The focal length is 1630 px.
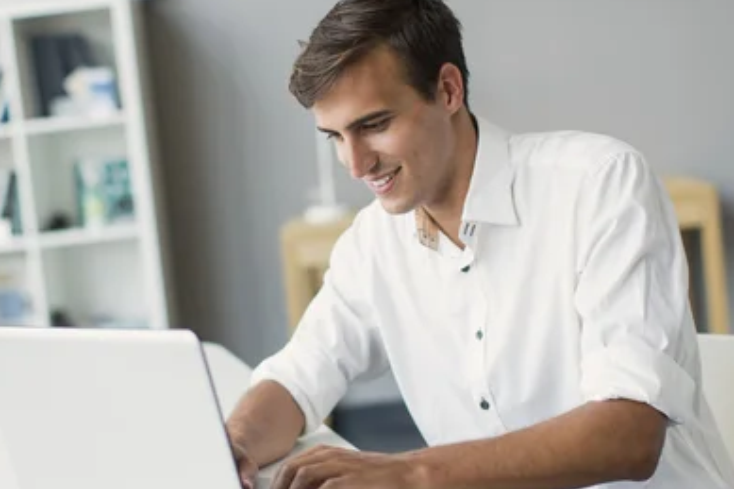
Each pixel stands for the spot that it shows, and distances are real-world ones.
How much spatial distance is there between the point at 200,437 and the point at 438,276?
0.65 meters

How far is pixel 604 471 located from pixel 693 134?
3822 millimetres

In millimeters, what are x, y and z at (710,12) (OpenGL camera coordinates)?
(1114, 753, -5346)

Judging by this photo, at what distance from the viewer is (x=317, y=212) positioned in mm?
4978

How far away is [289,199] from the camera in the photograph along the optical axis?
5.30 metres

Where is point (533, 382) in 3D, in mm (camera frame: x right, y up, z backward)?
(200, -167, -1971)

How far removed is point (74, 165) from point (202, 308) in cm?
64

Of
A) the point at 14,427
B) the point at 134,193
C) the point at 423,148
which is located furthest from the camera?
the point at 134,193

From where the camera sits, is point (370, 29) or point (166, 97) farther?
point (166, 97)

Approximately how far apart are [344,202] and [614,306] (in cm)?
348

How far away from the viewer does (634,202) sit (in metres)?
1.87

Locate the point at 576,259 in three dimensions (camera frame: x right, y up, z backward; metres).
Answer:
(0.25, -0.02, -1.93)

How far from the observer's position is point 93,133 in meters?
5.18

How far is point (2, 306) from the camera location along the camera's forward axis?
5176mm

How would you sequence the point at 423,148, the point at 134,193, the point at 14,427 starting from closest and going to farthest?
the point at 14,427 < the point at 423,148 < the point at 134,193

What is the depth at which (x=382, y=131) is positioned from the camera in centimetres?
196

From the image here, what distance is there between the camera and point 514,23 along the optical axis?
5.28 meters

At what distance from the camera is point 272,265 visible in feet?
17.6

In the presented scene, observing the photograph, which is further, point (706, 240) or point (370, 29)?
point (706, 240)

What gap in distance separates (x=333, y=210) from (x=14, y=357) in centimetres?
336

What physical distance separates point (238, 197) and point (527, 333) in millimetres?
3408

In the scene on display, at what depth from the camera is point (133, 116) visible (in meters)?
4.90

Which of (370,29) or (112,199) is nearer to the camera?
(370,29)
